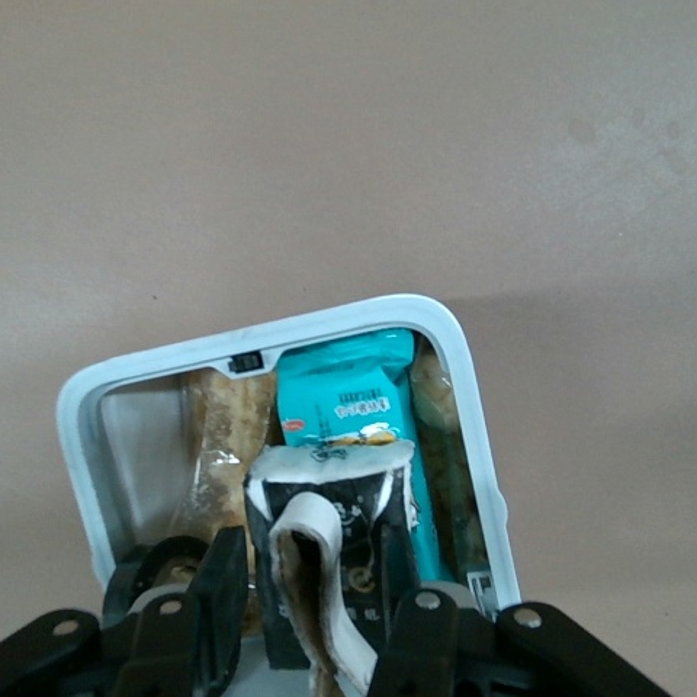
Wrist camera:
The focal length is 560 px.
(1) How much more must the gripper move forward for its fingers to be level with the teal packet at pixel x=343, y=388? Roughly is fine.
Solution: 4cm
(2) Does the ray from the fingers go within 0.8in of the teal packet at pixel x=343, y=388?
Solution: no
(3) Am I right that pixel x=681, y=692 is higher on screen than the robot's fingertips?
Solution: no
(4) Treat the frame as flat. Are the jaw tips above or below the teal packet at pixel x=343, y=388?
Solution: below
